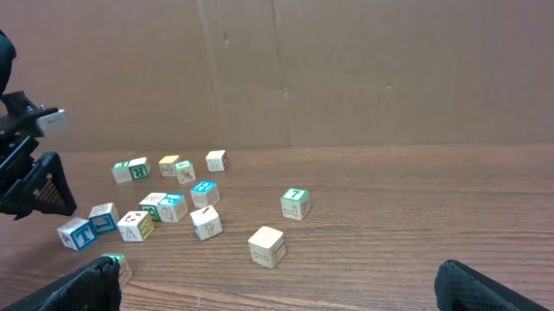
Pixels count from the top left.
Depth reading at point x=308, y=278? I need it in cm. 32.8
Can you measure point x=146, y=220 to point x=450, y=30? I need it in cm. 54.1
Need depth of point x=146, y=220 from the camera. I need it in cm. 43.5
What is the depth separation between point x=450, y=30 and point x=28, y=17, the farther of the two? I need it in cm. 21.9
how far between point x=460, y=64 and point x=28, y=17
I need it in cm. 88.6
